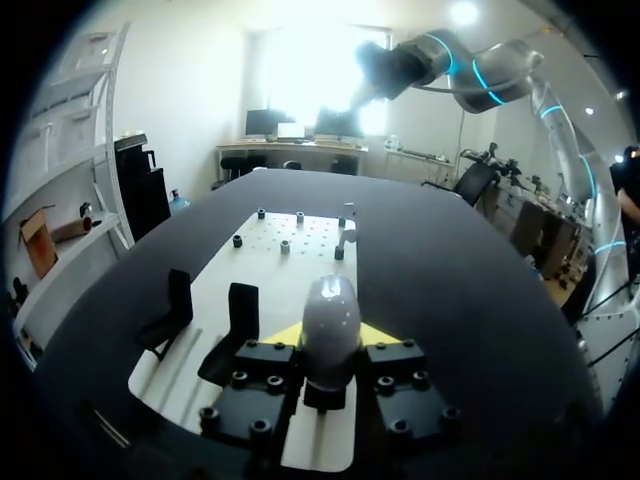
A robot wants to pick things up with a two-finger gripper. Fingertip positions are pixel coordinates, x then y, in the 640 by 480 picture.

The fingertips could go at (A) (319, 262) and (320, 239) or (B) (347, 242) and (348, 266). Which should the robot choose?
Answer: B

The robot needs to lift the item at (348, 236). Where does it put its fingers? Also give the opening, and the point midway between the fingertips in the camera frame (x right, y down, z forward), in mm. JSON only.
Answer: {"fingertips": [[331, 260], [356, 246]], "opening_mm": 43, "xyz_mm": [17, 9, 226]}

